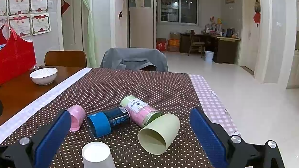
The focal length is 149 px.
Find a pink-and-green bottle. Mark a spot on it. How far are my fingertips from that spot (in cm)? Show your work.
Where the fingertips would meet: at (131, 108), depth ≈ 12.9 cm
Pink-and-green bottle: at (140, 113), depth ≈ 40.1 cm
Ahead = object depth − fingertip depth = 40.1 − 12.9 = 27.2 cm
Right of the fingertips ≈ 2.8 cm
Down from the fingertips ≈ 8.9 cm
Straight-line distance = √(ahead² + right² + down²) = √(27.2² + 2.8² + 8.9²) = 28.8 cm
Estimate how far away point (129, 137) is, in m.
0.381
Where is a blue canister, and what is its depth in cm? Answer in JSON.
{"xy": [109, 120], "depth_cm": 37.1}
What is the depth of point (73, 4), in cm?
227.8
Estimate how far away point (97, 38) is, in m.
2.529
